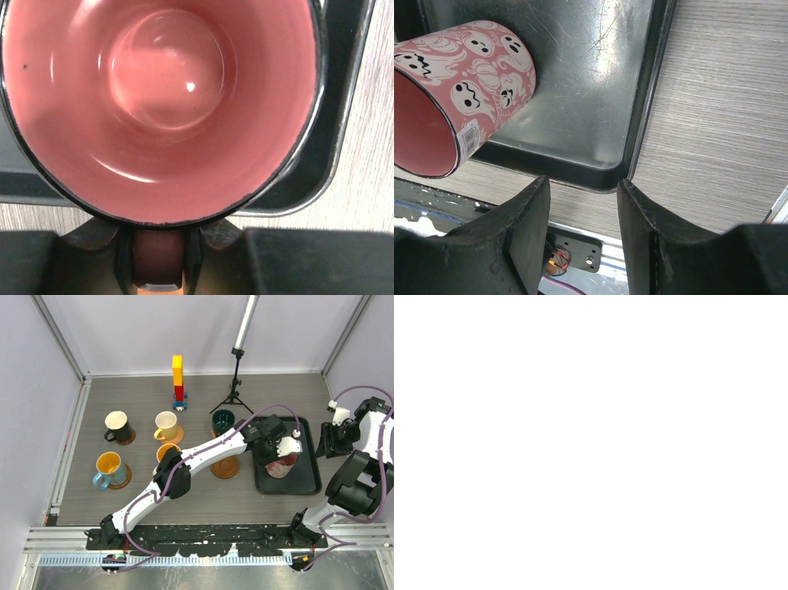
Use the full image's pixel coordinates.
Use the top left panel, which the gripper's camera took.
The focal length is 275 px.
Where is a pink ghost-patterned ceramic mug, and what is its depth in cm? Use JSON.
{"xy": [162, 107], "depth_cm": 12.3}
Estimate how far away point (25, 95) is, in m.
0.08
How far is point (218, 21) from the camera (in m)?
0.10
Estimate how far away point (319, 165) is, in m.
0.18
